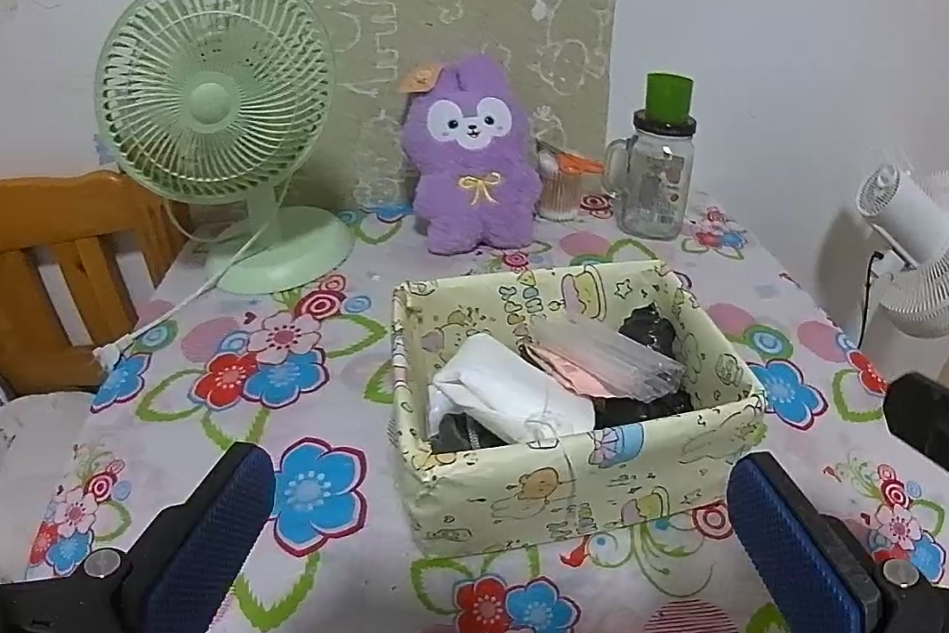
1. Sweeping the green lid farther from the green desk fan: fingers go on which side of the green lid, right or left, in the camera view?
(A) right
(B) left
(B)
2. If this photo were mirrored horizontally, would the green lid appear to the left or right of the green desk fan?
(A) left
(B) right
(A)
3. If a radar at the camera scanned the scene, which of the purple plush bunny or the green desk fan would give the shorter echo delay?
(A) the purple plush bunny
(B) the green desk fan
(B)
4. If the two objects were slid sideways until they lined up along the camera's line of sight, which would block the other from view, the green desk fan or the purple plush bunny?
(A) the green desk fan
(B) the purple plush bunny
(A)
